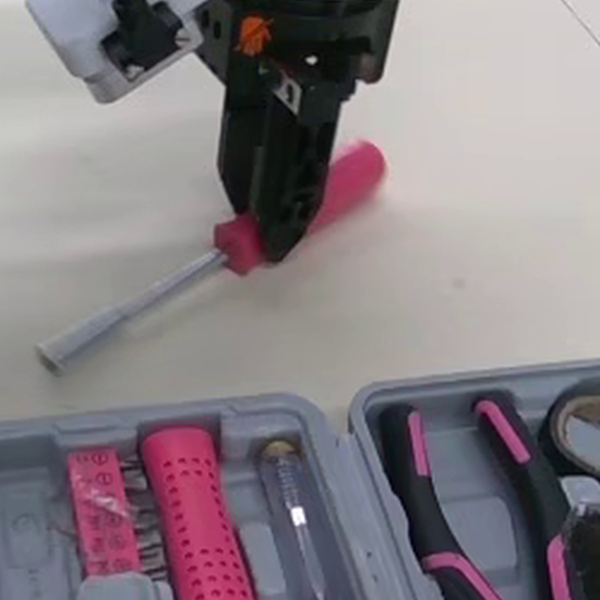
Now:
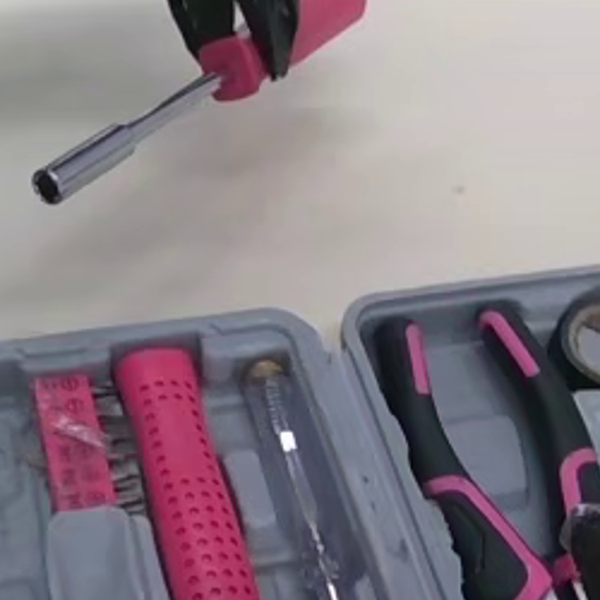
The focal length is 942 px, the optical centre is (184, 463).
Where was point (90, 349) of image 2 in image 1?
[119, 426]
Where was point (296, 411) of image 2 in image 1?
[306, 489]
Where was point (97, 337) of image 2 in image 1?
[126, 415]
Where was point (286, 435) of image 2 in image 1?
[297, 511]
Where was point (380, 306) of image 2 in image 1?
[385, 393]
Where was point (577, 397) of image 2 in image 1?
[564, 482]
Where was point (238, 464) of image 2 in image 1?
[252, 536]
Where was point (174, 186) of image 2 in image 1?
[196, 273]
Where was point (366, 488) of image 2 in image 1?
[369, 562]
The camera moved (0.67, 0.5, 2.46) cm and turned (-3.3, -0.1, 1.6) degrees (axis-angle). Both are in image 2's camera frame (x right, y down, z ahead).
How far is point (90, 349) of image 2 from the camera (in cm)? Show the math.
In image 1: (119, 426)
Lens distortion: small
Without the rotation = (119, 426) rotated by (3.3, 0.1, -1.6) degrees = (119, 373)
Disparity in x = 119 - 90 = 29 px
Pixels from centre = 119 - 184 = -65 px
Depth = (focal length · move right - pixels from centre · move ahead) / disparity = (942 · 0.67 - (-65) · 2.46) / 29 = (631.14 - (-159.9)) / 29 = 791.04 / 29 = 27.3 cm
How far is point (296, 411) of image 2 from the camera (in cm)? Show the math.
In image 1: (306, 489)
Lens distortion: small
Without the rotation = (306, 489) rotated by (3.3, 0.1, -1.6) degrees = (308, 431)
Disparity in y = 431 - 411 = 20 px
Pixels from centre = 431 - 463 = -32 px
Depth = (focal length · move down - pixels from centre · move ahead) / disparity = (942 · 0.5 - (-32) · 2.46) / 20 = (471 - (-78.72)) / 20 = 549.72 / 20 = 27.5 cm
